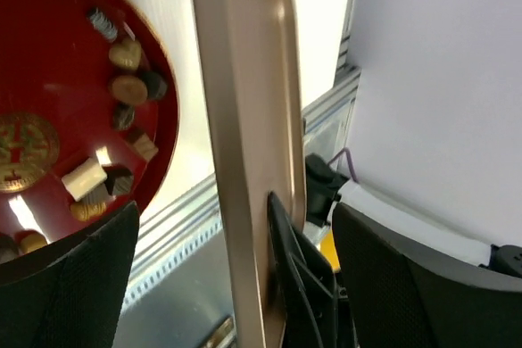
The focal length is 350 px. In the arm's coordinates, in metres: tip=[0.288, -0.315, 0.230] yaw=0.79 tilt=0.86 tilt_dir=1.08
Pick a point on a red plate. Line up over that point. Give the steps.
Red plate: pixel (32, 62)
Going straight down, the gripper lands at: (25, 72)
Gap right in the image: about 0.007 m
Gap up in the image: about 0.007 m
Image right, in the arm's axes = (cos(yaw), sin(yaw)) = (cos(0.79), sin(0.79)) = (0.704, 0.710)
Image up, in the arm's axes = (-sin(yaw), cos(yaw)) = (-0.710, 0.704)
Move = gap right * image right + gap up * image up = 0.007 * (0.704, 0.710) + 0.007 * (-0.710, 0.704) = (0.000, 0.010) m
Goal = tip + move = (0.288, -0.315) + (0.000, 0.010) = (0.288, -0.305) m
Length of the move = sqrt(0.000^2 + 0.010^2) = 0.010 m
Lined up before moving (within 0.02 m)? 0.010 < 0.02, so yes
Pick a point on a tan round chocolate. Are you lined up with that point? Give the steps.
Tan round chocolate: pixel (128, 88)
Going straight down, the gripper lands at: (25, 72)
Gap right in the image: about 0.071 m
Gap up in the image: about -0.032 m
Image right, in the arm's axes = (cos(yaw), sin(yaw)) = (cos(0.79), sin(0.79)) = (0.704, 0.710)
Image up, in the arm's axes = (-sin(yaw), cos(yaw)) = (-0.710, 0.704)
Move = gap right * image right + gap up * image up = 0.071 * (0.704, 0.710) + (-0.032) * (-0.710, 0.704) = (0.073, 0.028) m
Goal = tip + move = (0.288, -0.315) + (0.073, 0.028) = (0.361, -0.287) m
Length of the move = sqrt(0.073^2 + 0.028^2) = 0.078 m
Lined up (within 0.02 m)? 0.078 >= 0.02, so no
